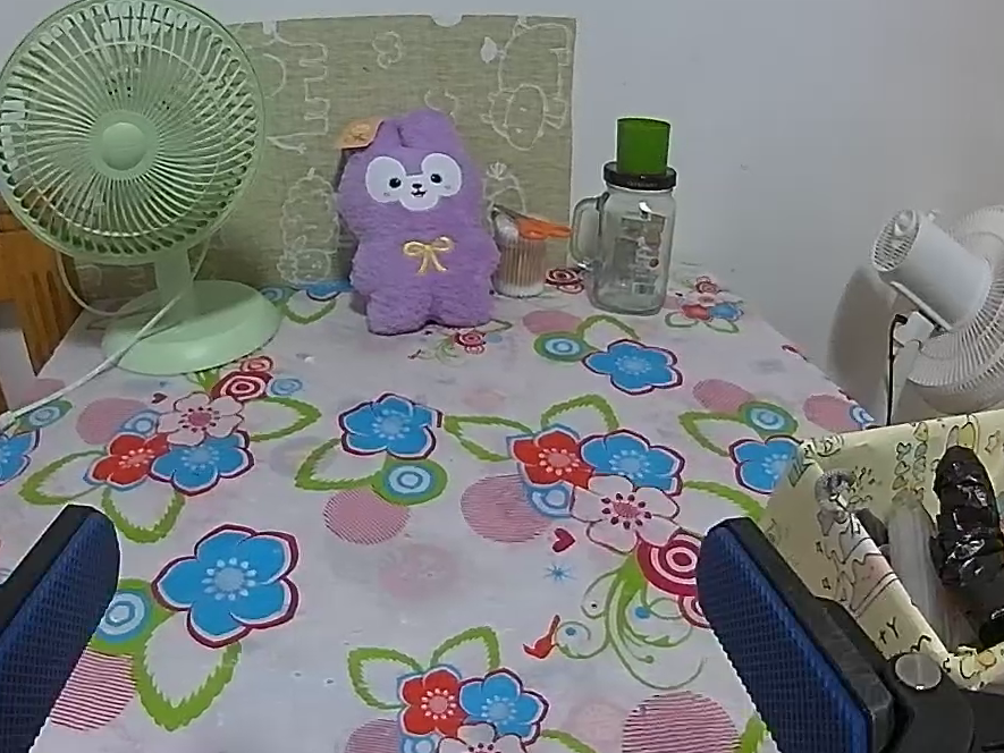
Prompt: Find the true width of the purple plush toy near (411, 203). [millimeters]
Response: 121 millimetres

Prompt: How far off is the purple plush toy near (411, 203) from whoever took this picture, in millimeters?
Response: 633 millimetres

